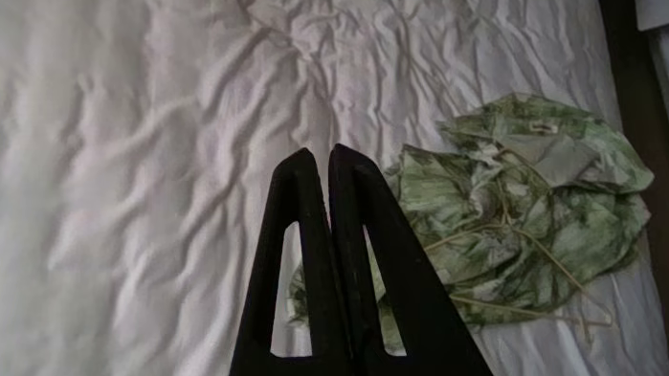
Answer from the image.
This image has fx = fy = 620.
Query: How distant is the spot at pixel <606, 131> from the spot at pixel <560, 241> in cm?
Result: ~24.3 cm
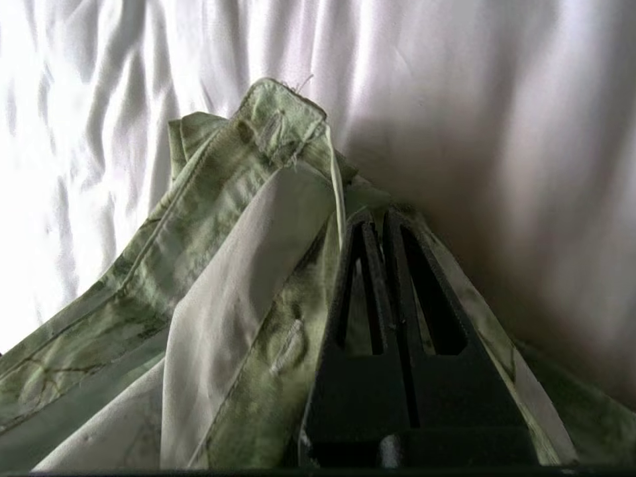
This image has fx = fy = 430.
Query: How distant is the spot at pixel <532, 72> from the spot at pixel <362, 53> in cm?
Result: ~6.4 cm
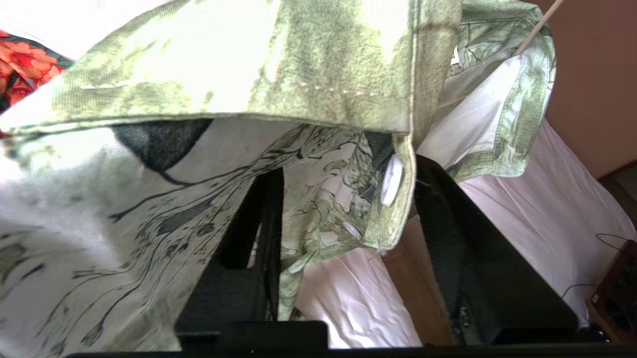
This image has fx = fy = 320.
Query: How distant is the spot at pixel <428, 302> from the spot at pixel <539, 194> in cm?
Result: ~72.0 cm
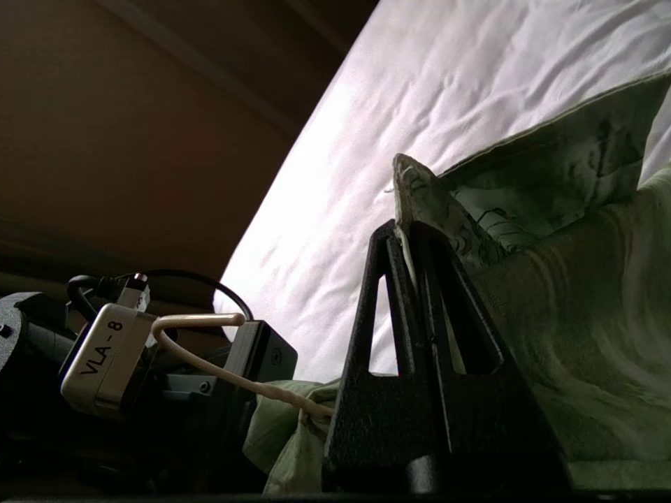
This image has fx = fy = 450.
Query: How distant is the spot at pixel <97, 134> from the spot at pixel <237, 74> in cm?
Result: ~48.2 cm
